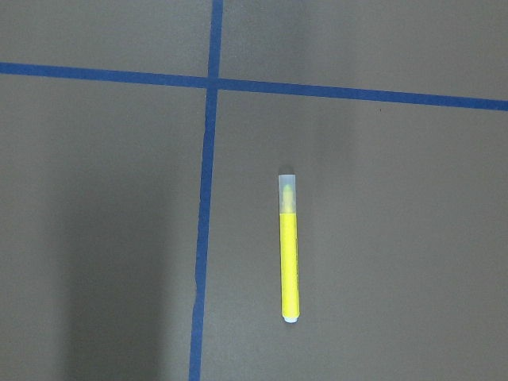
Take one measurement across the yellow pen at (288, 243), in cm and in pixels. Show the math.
Actual size ≈ 13.7 cm
Edges: (287, 174), (290, 322)
Size in pixels = √((290 − 287)² + (322 − 174)²) = 148 px
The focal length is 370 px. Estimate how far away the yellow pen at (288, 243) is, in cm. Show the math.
Depth = focal length × actual size / size in pixels = 370 × 13.7 / 148 = 34.2 cm
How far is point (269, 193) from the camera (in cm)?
34.3
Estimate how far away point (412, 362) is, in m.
0.349
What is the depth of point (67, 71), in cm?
33.1
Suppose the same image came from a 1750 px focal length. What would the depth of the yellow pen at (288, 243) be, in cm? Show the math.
Depth = focal length × actual size / size in pixels = 1750 × 13.7 / 148 = 162.0 cm
